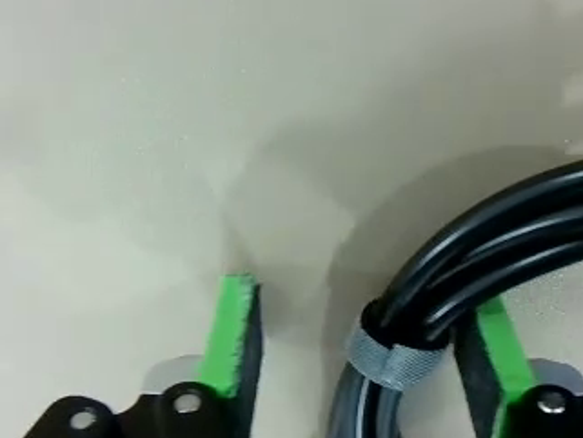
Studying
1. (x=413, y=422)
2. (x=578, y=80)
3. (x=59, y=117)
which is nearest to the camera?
(x=578, y=80)

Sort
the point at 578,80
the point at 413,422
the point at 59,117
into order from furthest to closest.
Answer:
the point at 413,422
the point at 59,117
the point at 578,80

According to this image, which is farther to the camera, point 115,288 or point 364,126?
point 115,288

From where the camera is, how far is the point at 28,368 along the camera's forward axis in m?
0.181

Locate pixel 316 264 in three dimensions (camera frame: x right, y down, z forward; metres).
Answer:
(0.006, 0.010, 0.150)

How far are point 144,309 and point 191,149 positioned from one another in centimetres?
4.7

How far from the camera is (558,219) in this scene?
0.382 feet

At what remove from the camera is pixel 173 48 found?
0.133 meters

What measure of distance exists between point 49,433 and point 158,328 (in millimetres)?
69

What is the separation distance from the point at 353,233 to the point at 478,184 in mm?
30

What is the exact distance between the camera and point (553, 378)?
0.359 ft

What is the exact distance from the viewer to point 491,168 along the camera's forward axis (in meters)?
0.134

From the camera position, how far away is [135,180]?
5.83 inches

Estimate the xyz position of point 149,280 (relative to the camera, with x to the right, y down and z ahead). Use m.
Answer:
(-0.035, 0.016, 0.160)

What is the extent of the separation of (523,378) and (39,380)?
139 mm

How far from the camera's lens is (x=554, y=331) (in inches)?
5.88

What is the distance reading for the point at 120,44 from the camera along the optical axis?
13.4 cm

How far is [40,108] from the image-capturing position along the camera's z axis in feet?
0.472

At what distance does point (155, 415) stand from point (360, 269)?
6.2 cm

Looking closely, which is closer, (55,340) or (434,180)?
(434,180)

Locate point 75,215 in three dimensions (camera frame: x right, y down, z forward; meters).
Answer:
(-0.053, 0.000, 0.155)

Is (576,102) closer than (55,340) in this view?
Yes
